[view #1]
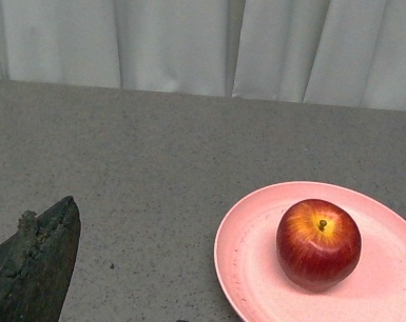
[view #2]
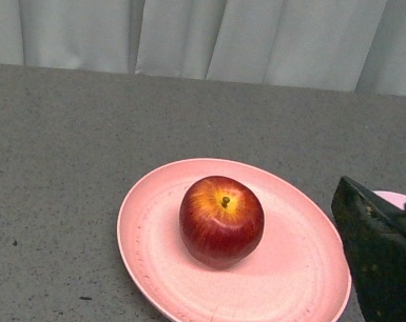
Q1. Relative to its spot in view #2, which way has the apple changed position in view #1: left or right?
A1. right

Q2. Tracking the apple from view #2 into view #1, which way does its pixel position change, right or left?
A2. right

